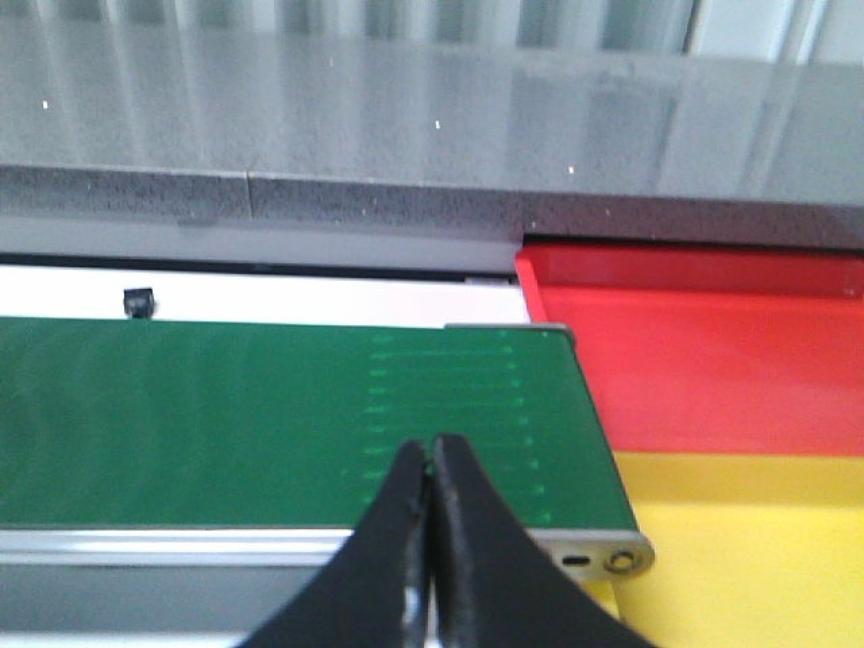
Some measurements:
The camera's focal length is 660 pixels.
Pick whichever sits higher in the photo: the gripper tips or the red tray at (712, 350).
The red tray at (712, 350)
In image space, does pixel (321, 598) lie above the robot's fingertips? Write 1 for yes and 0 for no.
0
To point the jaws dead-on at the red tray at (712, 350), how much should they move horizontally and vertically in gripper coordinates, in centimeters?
20.9 cm right; 13.7 cm down
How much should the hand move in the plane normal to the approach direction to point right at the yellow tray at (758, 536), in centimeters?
17.2 cm right; 16.9 cm down
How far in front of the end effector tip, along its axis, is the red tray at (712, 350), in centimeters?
Approximately 36.7 cm
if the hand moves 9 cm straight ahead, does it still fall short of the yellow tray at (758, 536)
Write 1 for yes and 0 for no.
1
